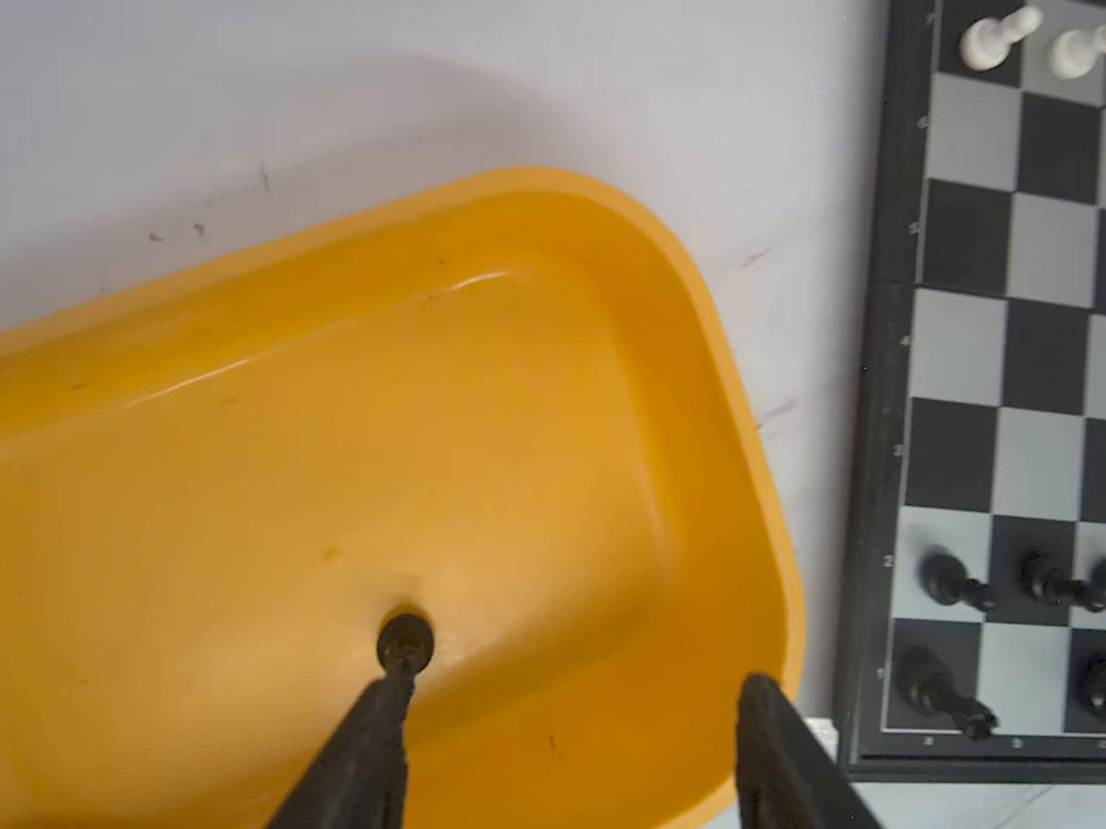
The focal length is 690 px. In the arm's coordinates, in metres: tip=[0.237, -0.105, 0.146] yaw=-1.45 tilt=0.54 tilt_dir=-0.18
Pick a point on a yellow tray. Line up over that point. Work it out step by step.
Yellow tray: pixel (728, 410)
Spot straight below the gripper: (495, 511)
Gap right in the image: about 0.057 m
Gap up in the image: about 0.034 m
Image right, in the arm's axes = (cos(yaw), sin(yaw)) = (cos(-1.45), sin(-1.45)) = (0.121, -0.993)
Image up, in the arm's axes = (-sin(yaw), cos(yaw)) = (0.993, 0.121)
Move = gap right * image right + gap up * image up = 0.057 * (0.121, -0.993) + 0.034 * (0.993, 0.121) = (0.041, -0.052) m
Goal = tip + move = (0.237, -0.105) + (0.041, -0.052) = (0.278, -0.157) m
Length of the move = sqrt(0.041^2 + (-0.052)^2) = 0.066 m
Already lined up (within 0.02 m)? 0.066 >= 0.02, so no
